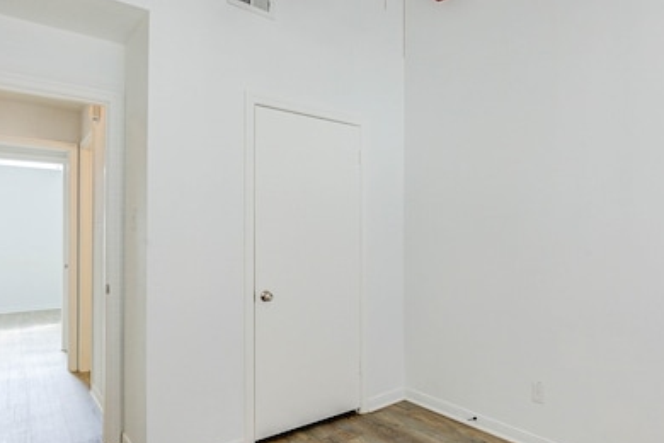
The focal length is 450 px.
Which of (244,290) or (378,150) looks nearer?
(244,290)

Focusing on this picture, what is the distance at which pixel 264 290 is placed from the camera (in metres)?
2.81

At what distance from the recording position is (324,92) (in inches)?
121

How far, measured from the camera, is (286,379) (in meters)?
2.89

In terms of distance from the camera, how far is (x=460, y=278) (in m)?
3.05

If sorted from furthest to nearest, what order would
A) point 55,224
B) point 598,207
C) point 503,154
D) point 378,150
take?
point 55,224 > point 378,150 > point 503,154 > point 598,207

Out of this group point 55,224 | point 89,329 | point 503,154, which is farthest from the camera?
point 55,224

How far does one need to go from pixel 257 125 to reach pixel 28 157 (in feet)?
13.1

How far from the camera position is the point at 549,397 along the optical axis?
2540 millimetres

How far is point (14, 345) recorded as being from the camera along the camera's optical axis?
544 cm

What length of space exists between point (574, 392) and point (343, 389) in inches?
58.3

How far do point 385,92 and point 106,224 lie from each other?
6.93ft

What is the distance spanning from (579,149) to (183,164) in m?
2.19

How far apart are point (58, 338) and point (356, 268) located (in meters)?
4.50

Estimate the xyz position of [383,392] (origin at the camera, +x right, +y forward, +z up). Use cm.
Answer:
(40, 336, -129)

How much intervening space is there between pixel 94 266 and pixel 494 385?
111 inches

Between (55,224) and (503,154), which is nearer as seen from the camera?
(503,154)

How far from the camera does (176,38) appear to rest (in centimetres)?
252

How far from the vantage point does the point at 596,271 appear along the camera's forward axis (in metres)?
2.35

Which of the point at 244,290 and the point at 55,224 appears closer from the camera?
the point at 244,290

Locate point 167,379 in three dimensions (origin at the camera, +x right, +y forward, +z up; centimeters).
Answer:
(-86, 245, -84)

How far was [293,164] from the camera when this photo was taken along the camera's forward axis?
116 inches

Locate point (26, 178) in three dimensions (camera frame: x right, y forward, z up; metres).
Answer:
(-5.18, 8.09, 0.73)
